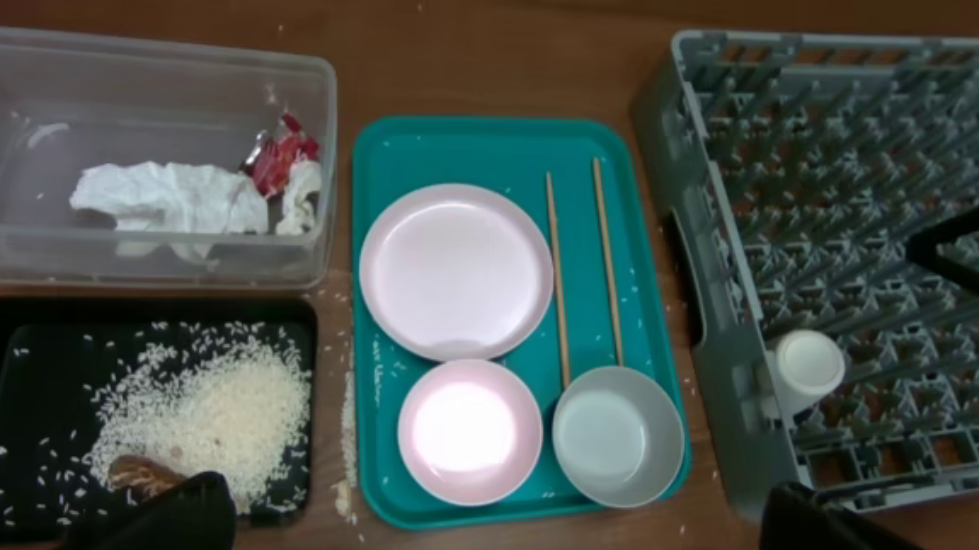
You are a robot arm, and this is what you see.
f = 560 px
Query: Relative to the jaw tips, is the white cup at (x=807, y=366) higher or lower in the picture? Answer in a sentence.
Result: The white cup at (x=807, y=366) is higher in the picture.
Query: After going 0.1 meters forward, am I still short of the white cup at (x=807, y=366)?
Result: yes
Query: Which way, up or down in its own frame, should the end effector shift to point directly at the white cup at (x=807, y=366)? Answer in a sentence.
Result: In the end effector's frame, the vertical direction toward the white cup at (x=807, y=366) is down.
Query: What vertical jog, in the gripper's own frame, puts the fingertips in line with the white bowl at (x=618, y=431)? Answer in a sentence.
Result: The gripper's vertical error to the white bowl at (x=618, y=431), expressed in its own frame, is 261 millimeters down.
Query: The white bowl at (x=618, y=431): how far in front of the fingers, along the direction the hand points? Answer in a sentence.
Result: Along the gripper's pointing direction, the white bowl at (x=618, y=431) lies ahead of the fingertips by 346 millimeters.
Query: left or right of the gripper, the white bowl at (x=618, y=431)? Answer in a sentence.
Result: To line up with the white bowl at (x=618, y=431), the gripper must shift right.
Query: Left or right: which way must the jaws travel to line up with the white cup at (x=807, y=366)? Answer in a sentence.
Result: Relative to my fingers, the white cup at (x=807, y=366) is on my right.
